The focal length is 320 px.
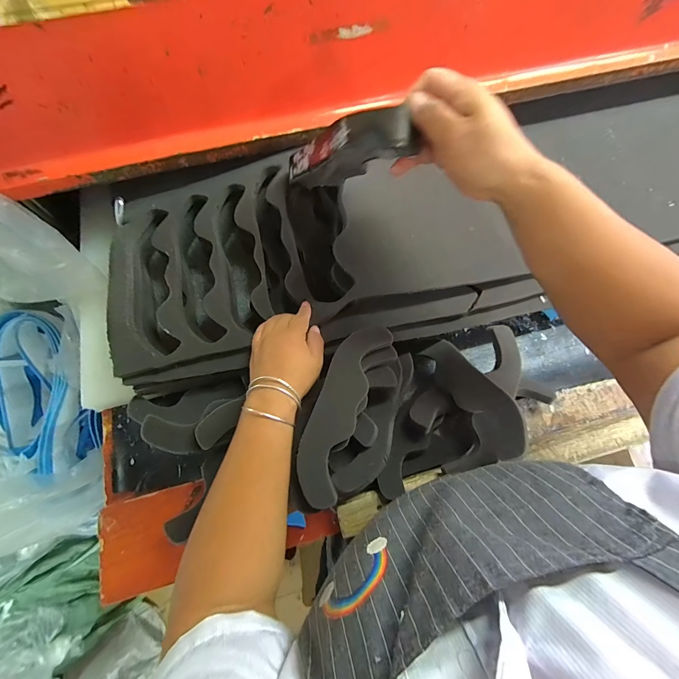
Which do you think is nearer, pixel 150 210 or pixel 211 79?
pixel 211 79

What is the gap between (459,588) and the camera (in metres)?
0.17

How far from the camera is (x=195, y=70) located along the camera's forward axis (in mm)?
366

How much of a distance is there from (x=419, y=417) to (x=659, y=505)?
9.39 inches

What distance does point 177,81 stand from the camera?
1.210 ft

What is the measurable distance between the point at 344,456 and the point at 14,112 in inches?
21.67

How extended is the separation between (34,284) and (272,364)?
0.35m

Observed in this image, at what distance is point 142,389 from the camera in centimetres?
43.5

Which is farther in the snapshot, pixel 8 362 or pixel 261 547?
pixel 8 362

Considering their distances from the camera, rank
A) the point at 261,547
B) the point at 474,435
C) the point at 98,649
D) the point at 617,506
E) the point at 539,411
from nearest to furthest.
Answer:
1. the point at 617,506
2. the point at 261,547
3. the point at 474,435
4. the point at 539,411
5. the point at 98,649

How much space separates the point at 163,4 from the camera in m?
0.31

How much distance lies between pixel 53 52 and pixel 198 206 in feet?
0.65

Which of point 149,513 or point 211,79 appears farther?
point 149,513

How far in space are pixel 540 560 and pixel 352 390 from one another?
23.6cm

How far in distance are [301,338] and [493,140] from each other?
27.2cm

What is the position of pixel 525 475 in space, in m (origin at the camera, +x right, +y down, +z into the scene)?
(0.143, 0.104, 0.246)

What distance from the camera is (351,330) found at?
454 millimetres

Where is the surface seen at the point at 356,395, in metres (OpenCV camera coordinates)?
(0.020, 0.066, 0.380)

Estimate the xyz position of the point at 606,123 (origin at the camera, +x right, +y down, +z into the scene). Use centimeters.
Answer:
(45.3, -36.6, 54.3)

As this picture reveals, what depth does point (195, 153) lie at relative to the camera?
0.44 m

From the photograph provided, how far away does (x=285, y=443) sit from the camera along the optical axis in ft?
1.14

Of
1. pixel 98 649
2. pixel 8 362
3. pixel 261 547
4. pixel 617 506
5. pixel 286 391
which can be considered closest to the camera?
pixel 617 506

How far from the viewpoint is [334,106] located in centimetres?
43.7
